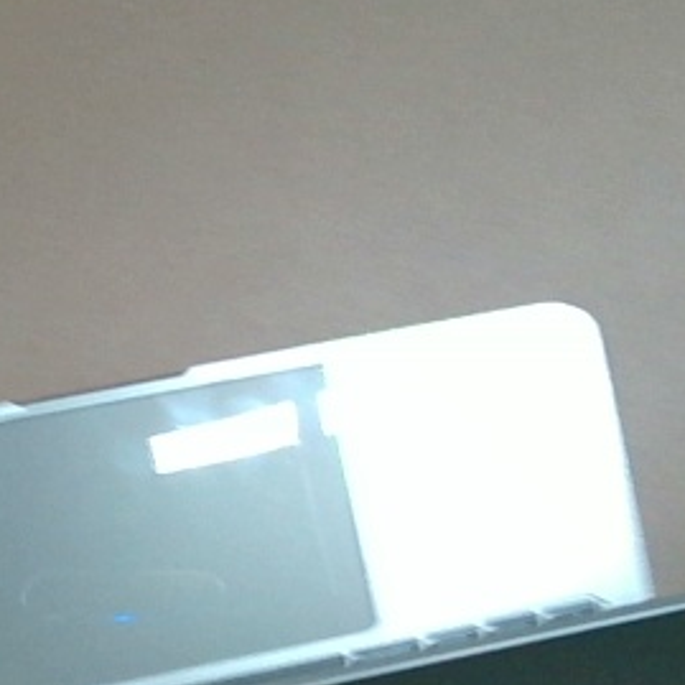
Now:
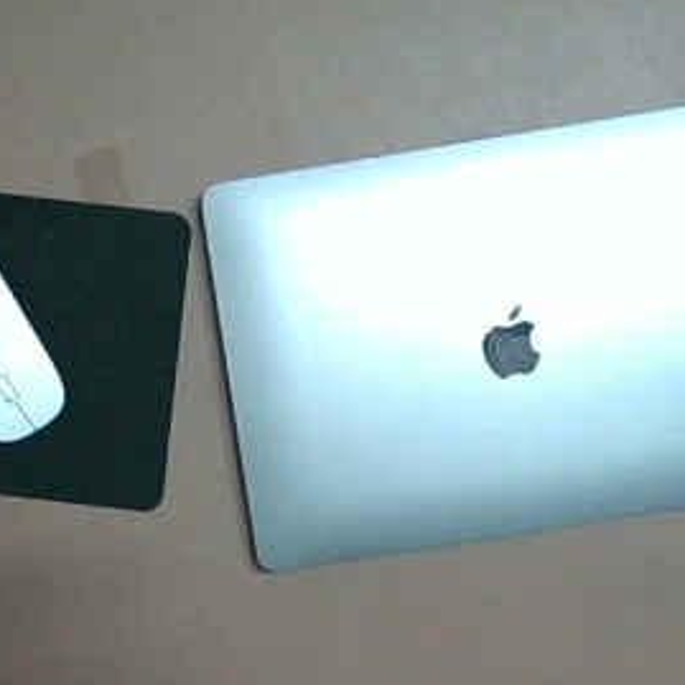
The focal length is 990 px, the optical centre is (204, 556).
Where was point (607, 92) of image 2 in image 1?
[315, 313]
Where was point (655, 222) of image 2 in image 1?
[419, 520]
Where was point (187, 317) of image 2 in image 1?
out of view
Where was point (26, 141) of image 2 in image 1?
out of view
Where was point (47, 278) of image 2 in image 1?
out of view
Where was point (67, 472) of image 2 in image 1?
out of view
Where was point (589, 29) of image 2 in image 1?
[274, 216]
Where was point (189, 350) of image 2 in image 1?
out of view
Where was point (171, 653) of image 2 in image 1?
out of view
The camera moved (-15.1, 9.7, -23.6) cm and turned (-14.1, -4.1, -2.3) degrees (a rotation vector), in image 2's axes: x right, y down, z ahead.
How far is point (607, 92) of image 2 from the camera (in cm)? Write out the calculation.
In image 1: (315, 313)
Lens distortion: small
Corrected for the turn = (315, 313) rotated by (14.1, 4.1, 2.3) degrees = (419, 34)
Disparity in x = 419 − 607 = -188 px
Pixels from centre = 419 − 204 = 215 px
Depth = (focal length × move right − pixels from centre × move ahead) ÷ disparity = (990 × (-15.1) − 215 × (-23.6)) ÷ (-188) = (-14949 − (-5074)) ÷ (-188) = -9875 ÷ (-188) = 52.5 cm
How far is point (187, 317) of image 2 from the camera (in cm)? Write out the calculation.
In image 1: out of view, so can't triangulate
Estimated depth ≈ 53.7 cm
